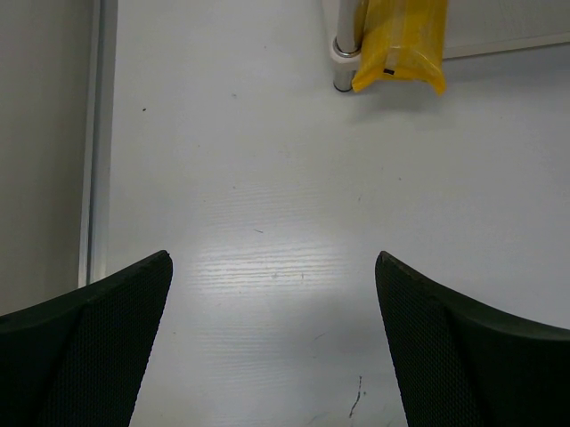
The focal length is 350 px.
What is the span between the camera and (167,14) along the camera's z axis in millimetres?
456

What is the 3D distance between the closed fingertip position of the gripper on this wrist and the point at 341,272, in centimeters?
23.4

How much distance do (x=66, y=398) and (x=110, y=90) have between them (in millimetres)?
455

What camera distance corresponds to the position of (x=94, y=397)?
0.296 ft

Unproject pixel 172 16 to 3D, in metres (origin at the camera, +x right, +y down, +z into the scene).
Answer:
(-0.148, -0.263, 0.455)

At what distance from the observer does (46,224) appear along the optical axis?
0.423 meters

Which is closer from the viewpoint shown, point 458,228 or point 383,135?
point 458,228

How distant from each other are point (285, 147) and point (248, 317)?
19.4 centimetres

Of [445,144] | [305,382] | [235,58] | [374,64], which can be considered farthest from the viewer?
[235,58]

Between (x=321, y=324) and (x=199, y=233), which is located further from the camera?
(x=199, y=233)

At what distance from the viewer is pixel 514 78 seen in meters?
0.398

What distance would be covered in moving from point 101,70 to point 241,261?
320 millimetres

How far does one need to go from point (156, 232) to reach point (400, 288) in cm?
33.7

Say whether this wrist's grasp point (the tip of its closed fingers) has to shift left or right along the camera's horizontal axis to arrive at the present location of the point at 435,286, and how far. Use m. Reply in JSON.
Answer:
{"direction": "right", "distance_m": 0.051}

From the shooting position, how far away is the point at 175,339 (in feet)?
1.214

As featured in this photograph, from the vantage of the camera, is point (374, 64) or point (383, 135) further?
point (383, 135)

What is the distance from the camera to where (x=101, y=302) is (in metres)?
0.094

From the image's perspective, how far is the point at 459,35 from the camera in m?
0.338

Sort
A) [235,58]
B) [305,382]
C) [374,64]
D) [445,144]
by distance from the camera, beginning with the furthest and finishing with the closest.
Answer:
[235,58]
[445,144]
[305,382]
[374,64]

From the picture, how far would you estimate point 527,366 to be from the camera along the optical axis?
54 mm

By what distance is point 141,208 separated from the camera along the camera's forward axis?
404 millimetres

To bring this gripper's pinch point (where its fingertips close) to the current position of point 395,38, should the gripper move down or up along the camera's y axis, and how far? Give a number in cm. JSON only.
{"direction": "up", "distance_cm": 17.0}

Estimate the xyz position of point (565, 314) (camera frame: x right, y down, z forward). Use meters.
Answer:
(0.278, 0.097, 0.343)

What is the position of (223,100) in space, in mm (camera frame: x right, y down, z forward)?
(-74, -142, 423)

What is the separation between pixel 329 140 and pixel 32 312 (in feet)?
1.162

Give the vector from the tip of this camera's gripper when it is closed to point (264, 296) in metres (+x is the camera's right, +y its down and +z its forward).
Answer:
(-0.015, 0.068, 0.222)

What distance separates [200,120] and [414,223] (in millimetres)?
274
